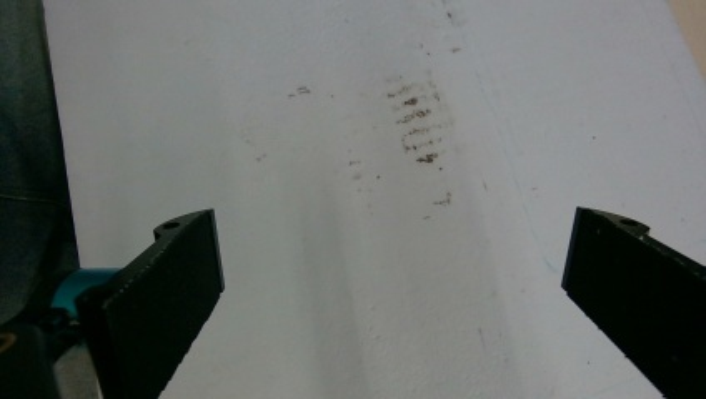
> Pixel [20, 75] is how far from the camera? In centimeters, please. Tell me briefly.
Roughly 31.6 centimetres from the viewpoint.
> Measure pixel [641, 201] to pixel [32, 29], straight line. In centimeters, please. Tell me briefly.
It's about 53.5 centimetres.
> Camera distance of pixel [32, 29]? In centimeters, please. Tell me briefly.
Its depth is about 31.9 centimetres.
> Who is nearer to the camera, pixel [303, 379] or pixel [641, 201]? Tell me briefly.
Pixel [303, 379], by the look of it.
> Where along the depth axis is pixel [358, 201], counting from the camera? In centimeters, please. Tell me briefly.
Looks like 25.4 centimetres.
> How far into the scene is pixel [232, 57], counting from the camera? In centimeters, please. Tell me briefly.
Close to 26.3 centimetres.
